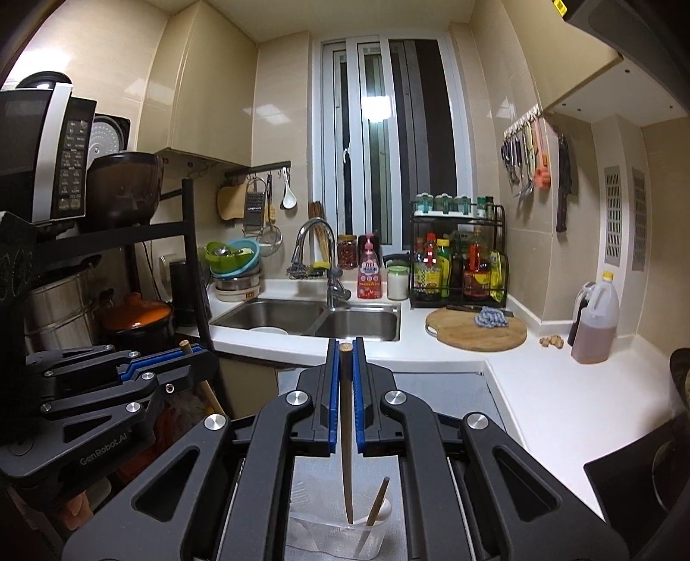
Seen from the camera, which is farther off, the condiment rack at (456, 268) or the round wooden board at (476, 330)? The condiment rack is the farther one.
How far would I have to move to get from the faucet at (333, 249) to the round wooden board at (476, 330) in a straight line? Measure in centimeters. Just about 62.8 centimeters.
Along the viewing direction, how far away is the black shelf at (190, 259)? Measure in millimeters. 660 millimeters from the camera.
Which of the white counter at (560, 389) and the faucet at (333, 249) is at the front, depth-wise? It's the white counter.
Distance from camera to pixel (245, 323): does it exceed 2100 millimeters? No
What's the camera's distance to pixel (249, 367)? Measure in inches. Its depth is about 29.6 inches.
